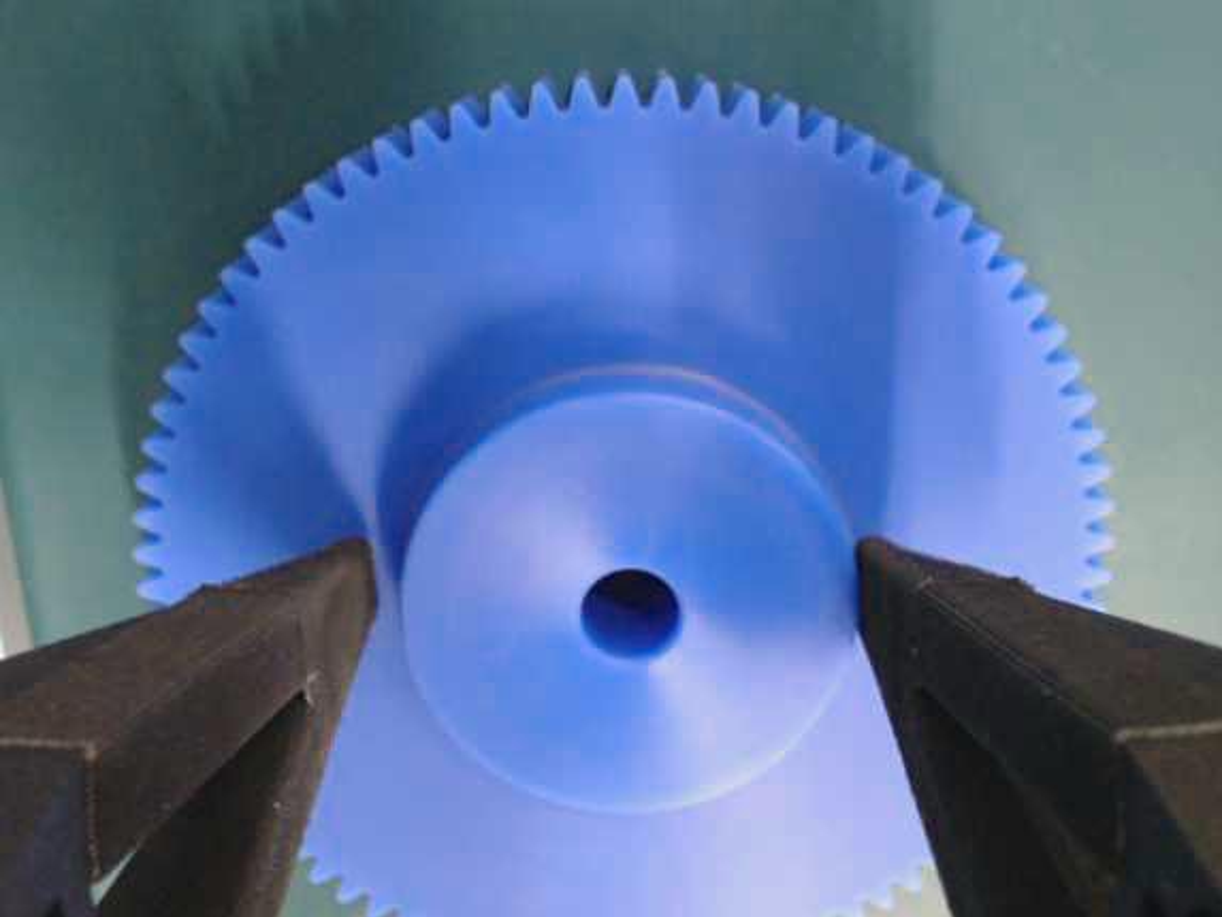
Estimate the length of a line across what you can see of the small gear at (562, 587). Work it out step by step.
Real span ~ 11.8 cm
Edges: (369, 894), (850, 131)
Span in pixels = sqrt((850 - 369)**2 + (894 - 131)**2) = 902 px
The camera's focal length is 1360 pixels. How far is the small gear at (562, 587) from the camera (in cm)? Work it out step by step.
Depth = focal length * real span / span in pixels = 1360 * 11.8 / 902 = 17.8 cm
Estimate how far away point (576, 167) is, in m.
0.157
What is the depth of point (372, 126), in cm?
17.1
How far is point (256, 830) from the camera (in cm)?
13.3
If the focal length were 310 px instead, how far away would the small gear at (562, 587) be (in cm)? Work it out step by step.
Depth = focal length * real span / span in pixels = 310 * 11.8 / 902 = 4.1 cm
